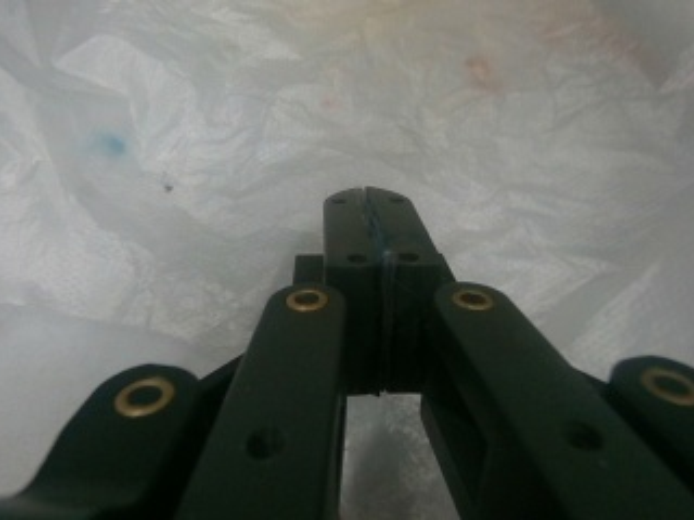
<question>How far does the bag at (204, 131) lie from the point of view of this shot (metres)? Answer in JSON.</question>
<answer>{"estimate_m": 0.124}</answer>
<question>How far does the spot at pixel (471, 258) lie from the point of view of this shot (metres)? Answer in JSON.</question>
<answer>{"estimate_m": 0.111}</answer>
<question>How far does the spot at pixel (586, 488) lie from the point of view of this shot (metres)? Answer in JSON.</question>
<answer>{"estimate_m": 0.045}</answer>
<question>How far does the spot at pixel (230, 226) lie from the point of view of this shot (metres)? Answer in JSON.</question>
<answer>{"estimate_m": 0.113}</answer>
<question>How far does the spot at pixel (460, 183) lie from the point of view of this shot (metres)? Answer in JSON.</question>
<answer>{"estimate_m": 0.120}</answer>
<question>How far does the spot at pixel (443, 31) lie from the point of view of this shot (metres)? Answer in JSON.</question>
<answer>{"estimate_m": 0.142}</answer>
